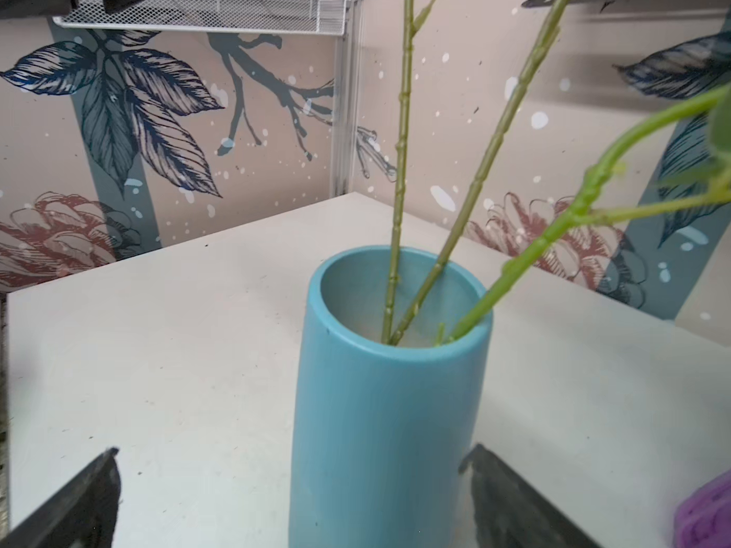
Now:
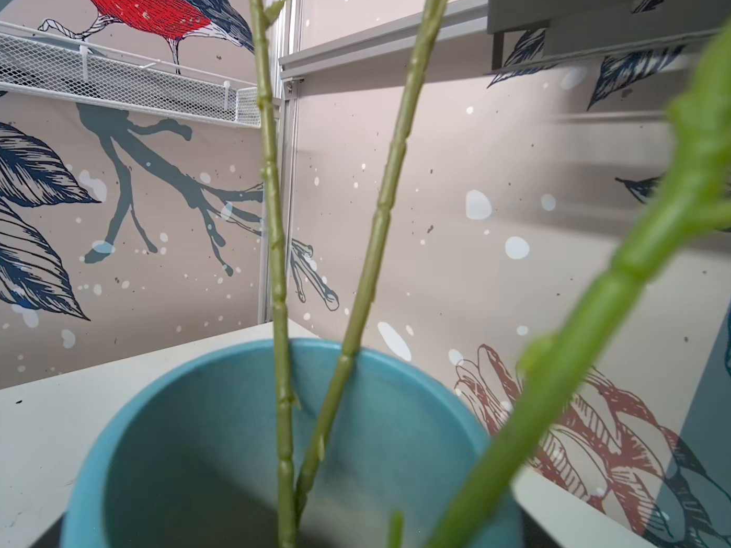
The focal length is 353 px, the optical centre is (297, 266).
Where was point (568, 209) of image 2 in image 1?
[578, 89]
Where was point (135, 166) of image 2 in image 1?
[245, 76]
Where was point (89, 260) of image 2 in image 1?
[220, 153]
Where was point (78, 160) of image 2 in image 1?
[209, 75]
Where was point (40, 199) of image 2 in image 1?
[189, 109]
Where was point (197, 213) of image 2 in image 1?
[287, 110]
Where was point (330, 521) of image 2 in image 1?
moved
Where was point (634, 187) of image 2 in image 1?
[623, 71]
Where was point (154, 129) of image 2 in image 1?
[256, 43]
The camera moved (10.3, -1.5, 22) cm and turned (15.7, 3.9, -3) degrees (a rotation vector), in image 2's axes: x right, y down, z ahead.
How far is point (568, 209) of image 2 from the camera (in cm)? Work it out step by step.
Same point in image 1: (578, 89)
Lens distortion: small, but non-square pixels can throw off triangulation
Depth: about 33.9 cm
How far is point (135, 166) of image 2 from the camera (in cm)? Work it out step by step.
Same point in image 1: (245, 76)
Lens distortion: small, but non-square pixels can throw off triangulation
Depth: about 52.1 cm
